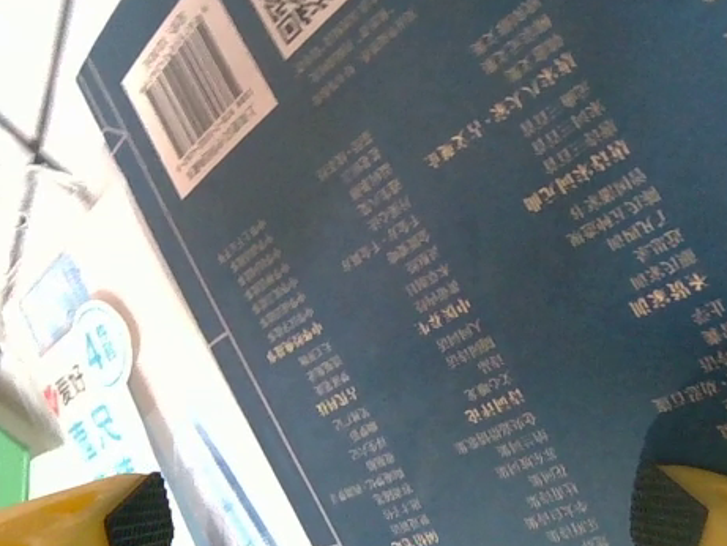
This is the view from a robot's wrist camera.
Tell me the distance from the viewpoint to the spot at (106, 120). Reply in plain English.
It's 15.0 centimeters away.
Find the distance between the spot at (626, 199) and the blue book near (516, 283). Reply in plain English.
It comes to 2.2 centimeters.
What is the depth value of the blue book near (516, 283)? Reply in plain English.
It's roughly 10.2 centimeters from the lens.
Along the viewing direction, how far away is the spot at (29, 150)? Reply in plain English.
The camera is 17.4 centimeters from the spot at (29, 150).
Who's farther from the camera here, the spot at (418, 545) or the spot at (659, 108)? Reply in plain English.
The more distant is the spot at (418, 545).
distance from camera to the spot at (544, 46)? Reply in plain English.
Somewhere near 9.3 centimeters.
